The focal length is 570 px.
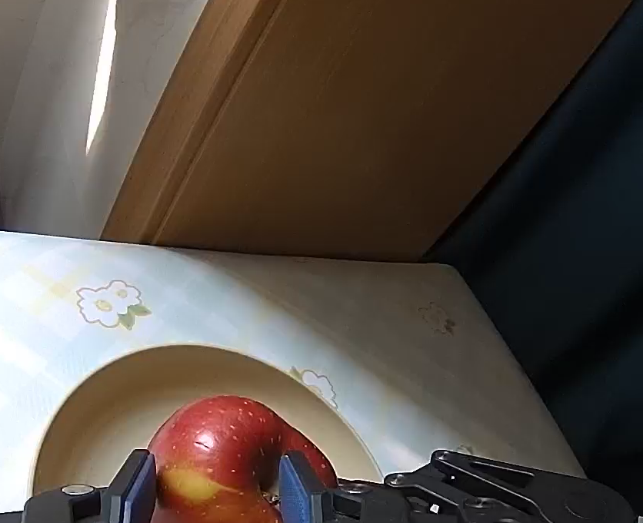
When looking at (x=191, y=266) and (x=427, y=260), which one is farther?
(x=427, y=260)

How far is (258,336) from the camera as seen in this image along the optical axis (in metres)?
0.36

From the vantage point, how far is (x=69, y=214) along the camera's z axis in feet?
1.87

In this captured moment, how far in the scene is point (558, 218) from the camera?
0.56 meters

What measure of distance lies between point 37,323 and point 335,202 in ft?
0.89

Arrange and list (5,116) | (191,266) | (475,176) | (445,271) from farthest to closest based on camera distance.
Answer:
(5,116)
(445,271)
(475,176)
(191,266)

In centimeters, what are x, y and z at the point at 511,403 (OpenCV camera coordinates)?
(16.9, 11.8, 47.4)

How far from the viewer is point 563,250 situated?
1.853 feet

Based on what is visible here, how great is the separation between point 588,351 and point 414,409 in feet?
0.89

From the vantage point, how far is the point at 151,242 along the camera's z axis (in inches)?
16.28

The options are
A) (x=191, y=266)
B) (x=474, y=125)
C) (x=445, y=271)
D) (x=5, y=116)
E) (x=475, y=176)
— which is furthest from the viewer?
(x=5, y=116)

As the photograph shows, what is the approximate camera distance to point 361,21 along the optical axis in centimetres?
35.3

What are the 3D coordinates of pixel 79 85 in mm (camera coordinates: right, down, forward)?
(-259, -203, 578)

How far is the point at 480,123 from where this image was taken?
485mm

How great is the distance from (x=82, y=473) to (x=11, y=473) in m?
0.03

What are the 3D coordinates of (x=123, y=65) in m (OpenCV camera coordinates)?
(-0.174, -0.184, 0.484)

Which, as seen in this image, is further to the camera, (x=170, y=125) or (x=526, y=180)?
(x=526, y=180)

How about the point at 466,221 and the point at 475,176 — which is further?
the point at 466,221

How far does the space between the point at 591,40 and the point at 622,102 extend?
0.07m

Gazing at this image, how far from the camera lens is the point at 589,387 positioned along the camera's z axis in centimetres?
55.2

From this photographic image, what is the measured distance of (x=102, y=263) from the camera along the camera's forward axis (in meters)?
0.33

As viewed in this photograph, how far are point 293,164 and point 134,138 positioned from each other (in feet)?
0.43

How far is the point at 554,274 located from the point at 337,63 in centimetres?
34.1
